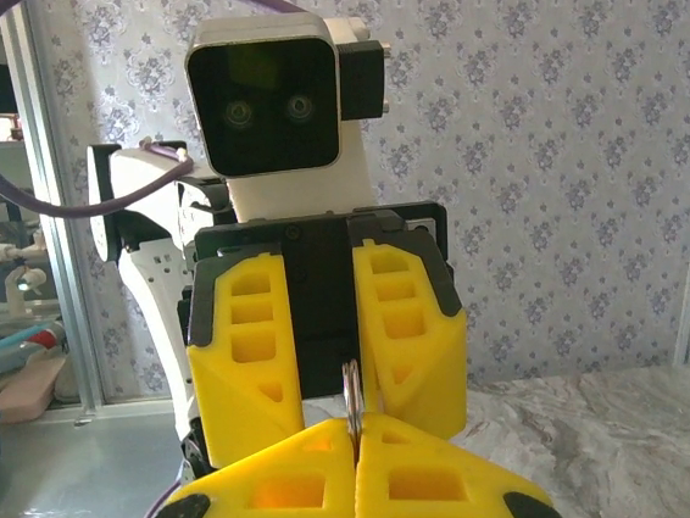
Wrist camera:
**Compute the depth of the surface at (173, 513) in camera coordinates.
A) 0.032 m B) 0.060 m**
B

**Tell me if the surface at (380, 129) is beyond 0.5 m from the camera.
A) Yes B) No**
A

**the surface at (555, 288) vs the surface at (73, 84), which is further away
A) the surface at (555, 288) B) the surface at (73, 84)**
A

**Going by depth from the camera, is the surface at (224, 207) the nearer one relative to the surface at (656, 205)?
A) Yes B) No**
A

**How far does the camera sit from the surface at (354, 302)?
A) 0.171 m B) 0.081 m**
A

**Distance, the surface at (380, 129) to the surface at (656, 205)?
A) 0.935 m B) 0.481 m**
B

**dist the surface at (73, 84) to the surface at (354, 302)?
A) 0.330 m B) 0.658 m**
B

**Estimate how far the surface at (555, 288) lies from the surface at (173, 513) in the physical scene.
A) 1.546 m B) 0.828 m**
B

